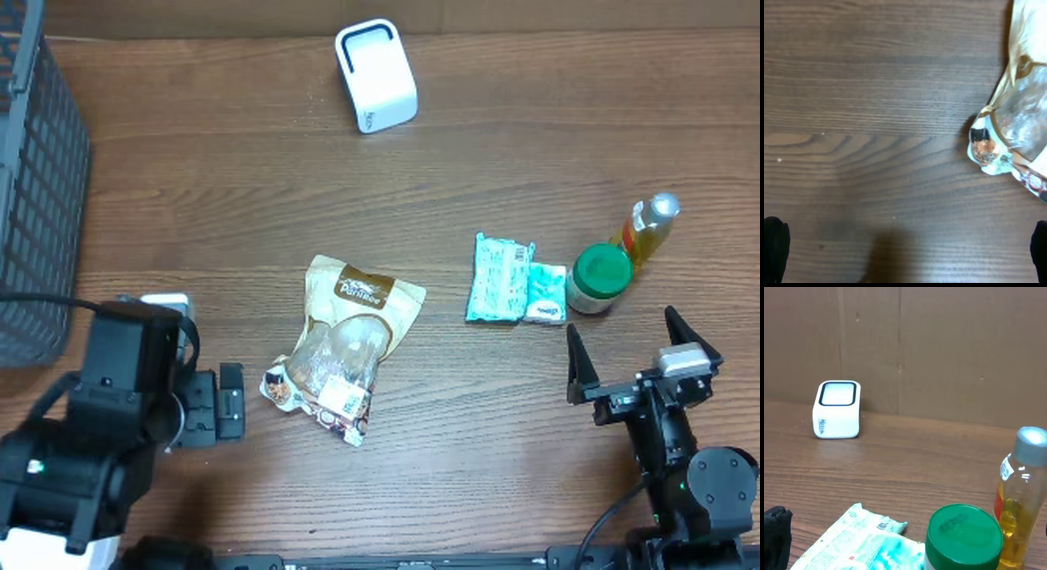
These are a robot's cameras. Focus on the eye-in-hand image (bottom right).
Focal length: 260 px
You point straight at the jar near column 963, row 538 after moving 30 mm right and 97 mm down.
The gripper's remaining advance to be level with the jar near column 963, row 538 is 79 mm.
